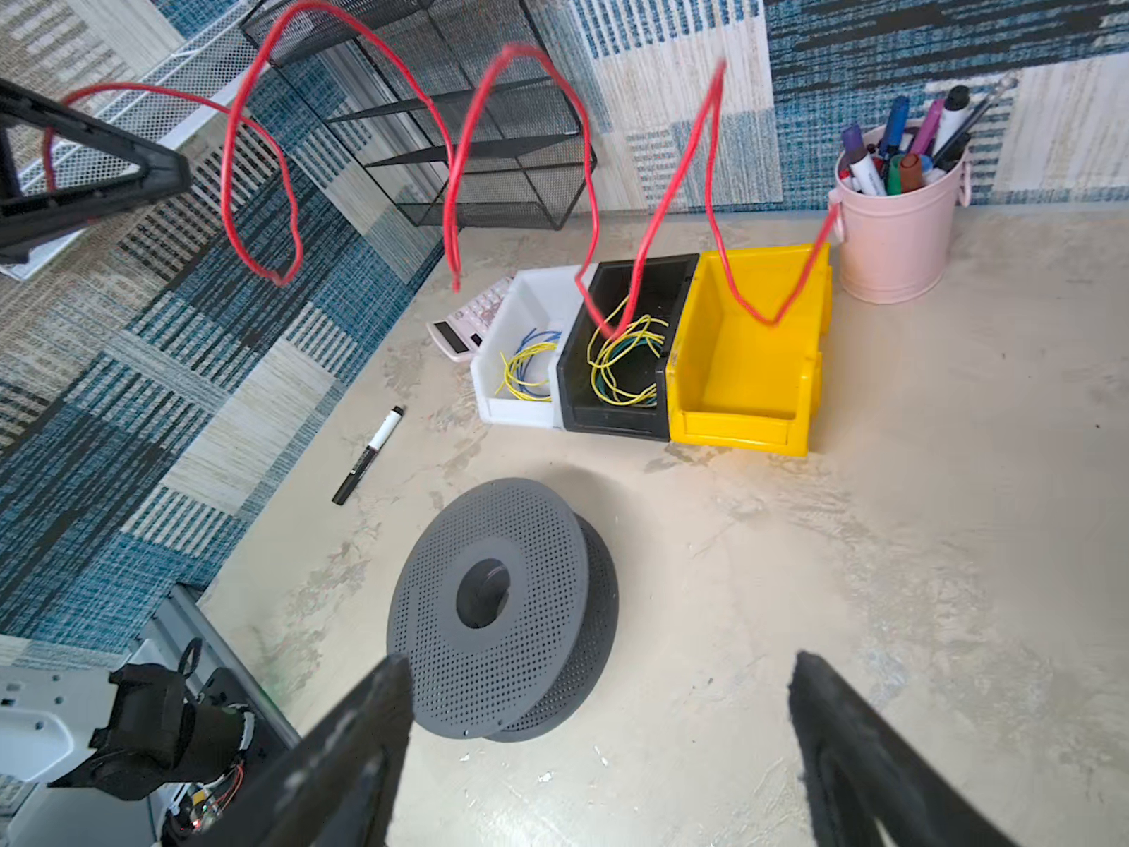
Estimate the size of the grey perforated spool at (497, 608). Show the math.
Actual span ≈ 20.7 cm
Edges: (392, 601), (616, 617)
Apparent span = sqrt((616 - 392)^2 + (617 - 601)^2) = 225 px
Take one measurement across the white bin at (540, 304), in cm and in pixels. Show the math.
Actual span ≈ 18.8 cm
Edges: (512, 423), (536, 269)
Apparent span = sqrt((536 - 512)^2 + (423 - 269)^2) = 156 px
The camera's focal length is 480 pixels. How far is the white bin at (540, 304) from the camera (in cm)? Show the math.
Depth = focal length * actual span / apparent span = 480 * 18.8 / 156 = 57.8 cm
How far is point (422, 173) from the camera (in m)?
0.870
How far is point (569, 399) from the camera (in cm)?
49.5
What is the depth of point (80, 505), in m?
0.614
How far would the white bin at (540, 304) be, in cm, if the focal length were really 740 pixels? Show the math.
Depth = focal length * actual span / apparent span = 740 * 18.8 / 156 = 89.2 cm
